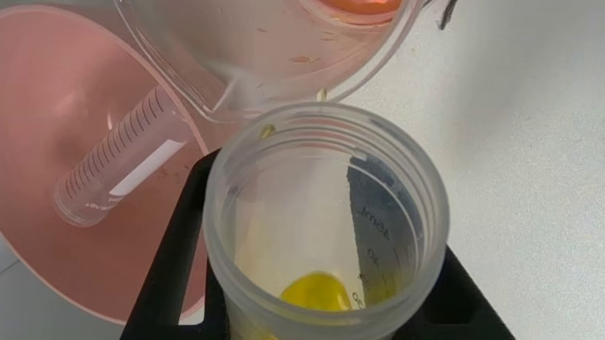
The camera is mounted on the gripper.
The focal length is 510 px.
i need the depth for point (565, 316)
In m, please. Roughly 0.241 m from the viewpoint.
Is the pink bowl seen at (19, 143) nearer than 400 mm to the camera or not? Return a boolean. true
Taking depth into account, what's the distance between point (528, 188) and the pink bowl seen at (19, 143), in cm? Best guess: 24.5 cm.
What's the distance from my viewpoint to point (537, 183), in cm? Close to 22.1 cm.
